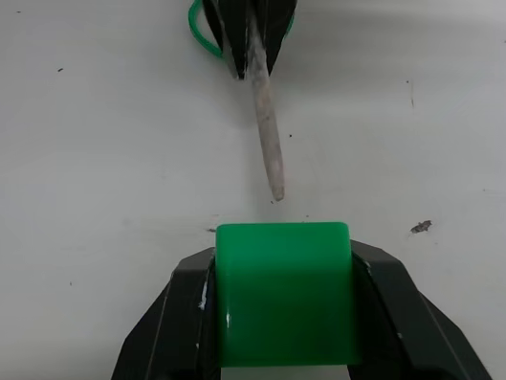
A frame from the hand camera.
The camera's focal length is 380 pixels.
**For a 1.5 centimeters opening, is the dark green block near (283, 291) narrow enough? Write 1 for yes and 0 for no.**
0

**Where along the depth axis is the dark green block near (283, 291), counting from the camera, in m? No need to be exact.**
0.07 meters

